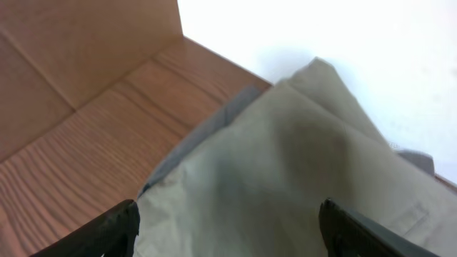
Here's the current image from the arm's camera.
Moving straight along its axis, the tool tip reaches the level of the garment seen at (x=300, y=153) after 14 cm.
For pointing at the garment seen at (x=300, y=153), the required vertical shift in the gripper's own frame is down.
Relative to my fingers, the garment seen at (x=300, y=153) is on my right.
